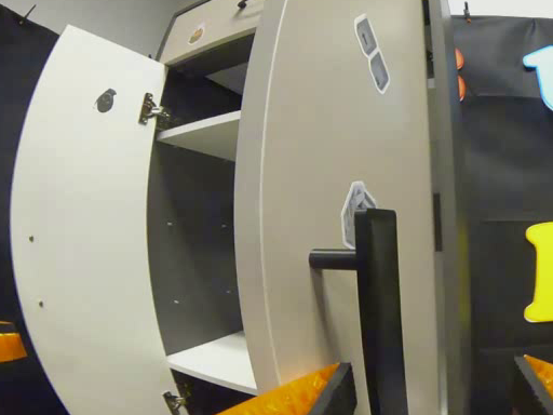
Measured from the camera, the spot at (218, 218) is 76.8 centimetres away.
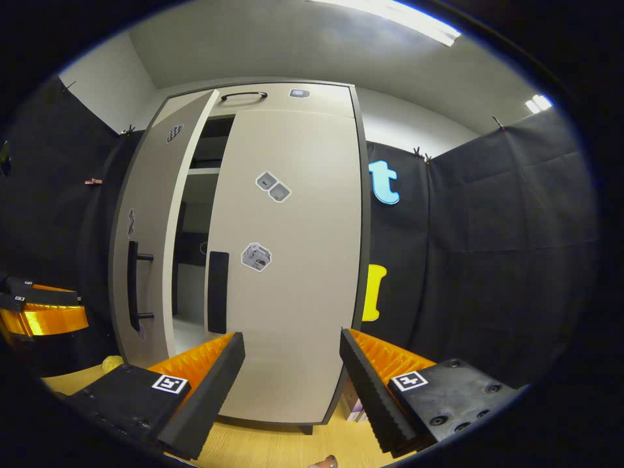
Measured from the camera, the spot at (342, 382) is 27.9 centimetres away.
